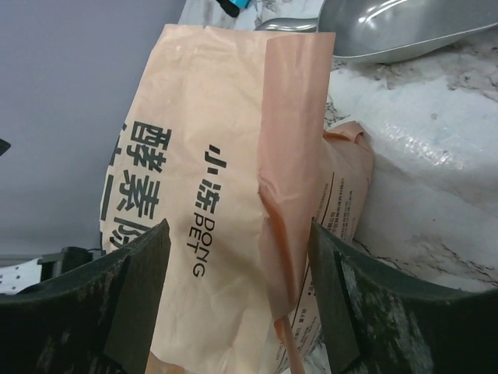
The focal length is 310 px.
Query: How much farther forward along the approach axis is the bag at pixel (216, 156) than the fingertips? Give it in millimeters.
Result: 24 mm.
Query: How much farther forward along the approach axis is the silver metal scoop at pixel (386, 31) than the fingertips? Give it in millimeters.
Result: 184 mm.
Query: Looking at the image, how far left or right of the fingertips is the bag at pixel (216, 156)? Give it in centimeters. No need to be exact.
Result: 1 cm to the left.
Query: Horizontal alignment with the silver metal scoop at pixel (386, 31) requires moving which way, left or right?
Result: Right.
